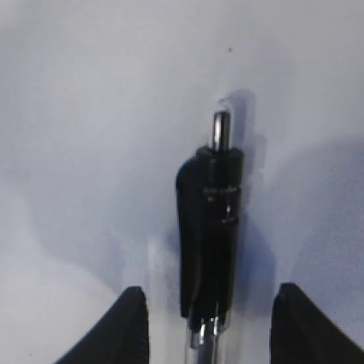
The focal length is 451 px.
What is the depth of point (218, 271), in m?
0.114
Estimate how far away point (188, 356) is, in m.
0.128
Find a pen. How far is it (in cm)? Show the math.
Location: (210, 276)
Opposite edges: (180, 272), (234, 276)
Size in pixels = sqrt((234 - 180)^2 + (276 - 272)^2) = 54 px
Real size: about 1.4 cm
Distance = focal length * real size / size in pixels = 451 * 1.4 / 54 = 11.7 cm
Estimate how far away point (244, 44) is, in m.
0.102
